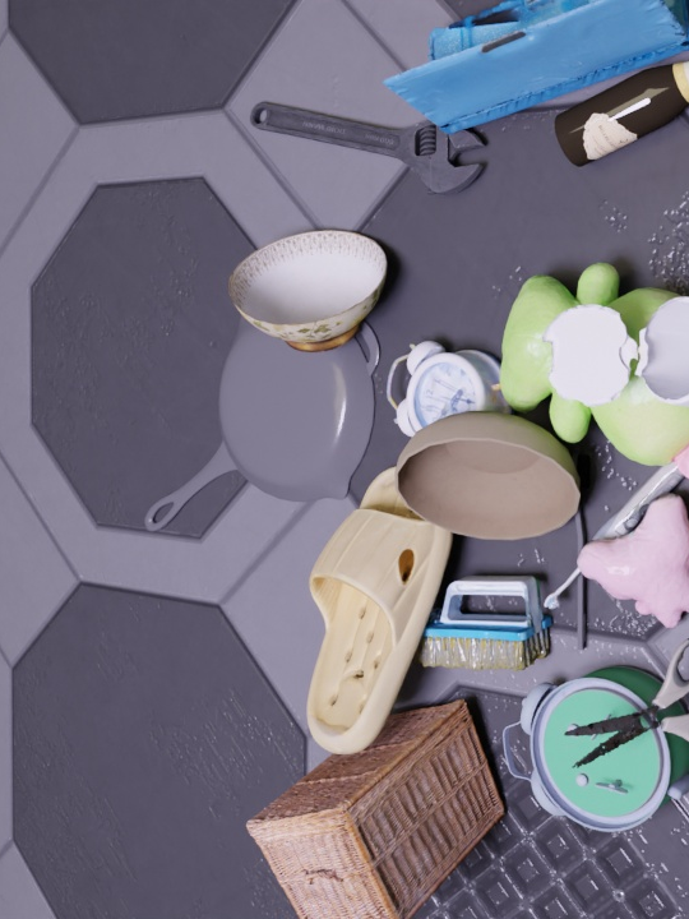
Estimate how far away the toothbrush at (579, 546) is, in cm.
98.4
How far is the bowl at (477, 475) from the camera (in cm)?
96.3
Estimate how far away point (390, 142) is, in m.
1.06
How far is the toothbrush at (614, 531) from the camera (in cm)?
95.5
